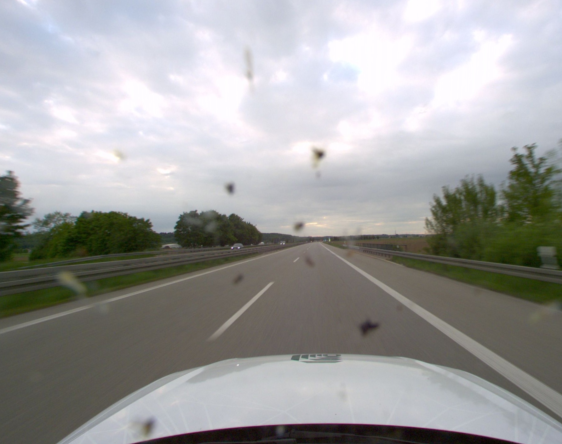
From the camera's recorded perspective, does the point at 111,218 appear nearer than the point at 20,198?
No

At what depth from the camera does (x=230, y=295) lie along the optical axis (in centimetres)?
895

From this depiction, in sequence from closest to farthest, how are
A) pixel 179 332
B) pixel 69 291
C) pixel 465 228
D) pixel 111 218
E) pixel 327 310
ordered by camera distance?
pixel 179 332
pixel 327 310
pixel 69 291
pixel 465 228
pixel 111 218

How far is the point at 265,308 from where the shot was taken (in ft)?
23.1

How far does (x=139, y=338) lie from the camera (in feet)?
16.8

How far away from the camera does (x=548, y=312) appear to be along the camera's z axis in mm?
5654

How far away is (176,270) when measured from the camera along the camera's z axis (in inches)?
616

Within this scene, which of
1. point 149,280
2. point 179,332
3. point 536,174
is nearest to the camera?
point 179,332

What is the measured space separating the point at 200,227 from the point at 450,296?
73.4m

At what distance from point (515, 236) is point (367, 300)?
10.7 meters

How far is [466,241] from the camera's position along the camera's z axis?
15.9 meters

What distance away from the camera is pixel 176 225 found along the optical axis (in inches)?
2933

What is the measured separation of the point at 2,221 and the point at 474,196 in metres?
41.4

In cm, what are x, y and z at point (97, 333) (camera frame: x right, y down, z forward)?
(-313, 191, 554)

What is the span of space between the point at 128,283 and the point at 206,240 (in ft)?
233

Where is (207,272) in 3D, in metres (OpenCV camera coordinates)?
(-3.71, 2.62, 16.05)

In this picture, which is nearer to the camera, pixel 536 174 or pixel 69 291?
pixel 69 291

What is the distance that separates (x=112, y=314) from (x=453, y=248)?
1812cm

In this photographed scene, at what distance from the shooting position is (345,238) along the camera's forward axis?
5846cm

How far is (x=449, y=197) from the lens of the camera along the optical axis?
2452 cm

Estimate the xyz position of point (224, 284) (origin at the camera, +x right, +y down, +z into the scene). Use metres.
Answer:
(-2.00, 2.27, 11.23)

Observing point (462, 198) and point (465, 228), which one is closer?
point (465, 228)

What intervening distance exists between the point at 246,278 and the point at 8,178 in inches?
1213
